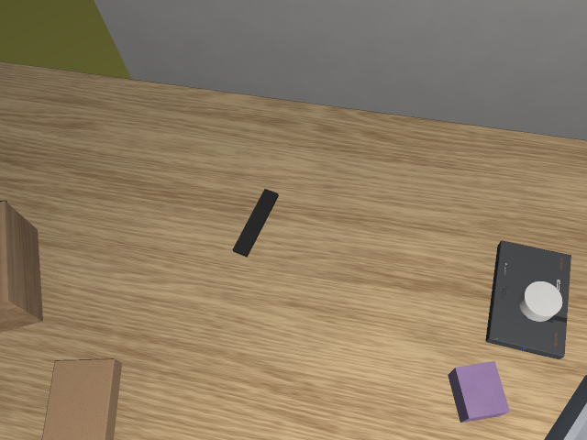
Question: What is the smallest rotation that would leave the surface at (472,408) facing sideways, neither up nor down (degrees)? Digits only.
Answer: 89

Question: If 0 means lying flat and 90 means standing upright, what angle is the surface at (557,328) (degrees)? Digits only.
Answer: 0

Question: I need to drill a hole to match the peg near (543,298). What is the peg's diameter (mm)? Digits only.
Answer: 27

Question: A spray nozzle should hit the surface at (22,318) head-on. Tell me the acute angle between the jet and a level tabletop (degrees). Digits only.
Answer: 0

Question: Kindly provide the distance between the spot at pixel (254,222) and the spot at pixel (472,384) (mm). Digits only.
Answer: 214

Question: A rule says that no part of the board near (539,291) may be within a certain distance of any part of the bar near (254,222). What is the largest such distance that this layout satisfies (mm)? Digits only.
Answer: 189

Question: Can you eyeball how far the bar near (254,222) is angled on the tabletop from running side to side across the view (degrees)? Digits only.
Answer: 66

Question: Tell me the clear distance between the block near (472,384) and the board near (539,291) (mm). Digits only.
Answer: 20

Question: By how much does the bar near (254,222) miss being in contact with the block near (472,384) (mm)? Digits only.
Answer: 184

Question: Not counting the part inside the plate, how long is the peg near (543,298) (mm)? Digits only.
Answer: 14

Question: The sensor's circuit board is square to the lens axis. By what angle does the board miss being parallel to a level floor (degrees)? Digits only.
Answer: 26

